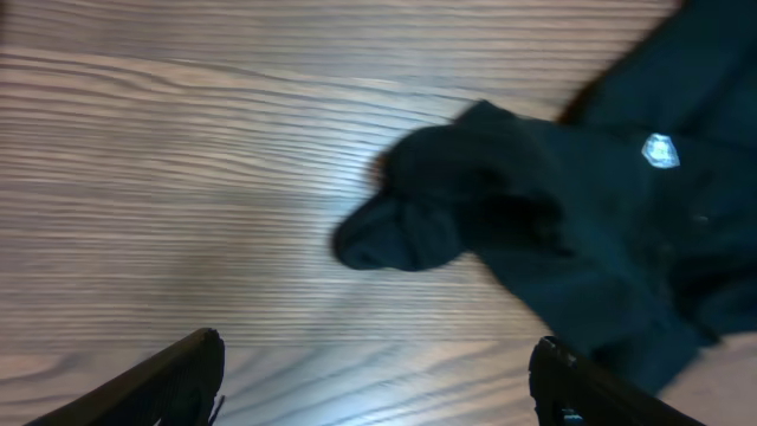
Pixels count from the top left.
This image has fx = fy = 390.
**Assuming the white logo does not move, does the gripper need to slide leftward to line up with it? (Y/N)**
N

**On screen, relative to the white logo, is the black garment at (613,238) up or down?**
Down

**On which side of the gripper's jaws does the black garment at (613,238) appear in the photo, left or right?**
Right

**Would the gripper's fingertips pass the black garment at (613,238) on a forward move of 0.34 meters? (Y/N)**
Y

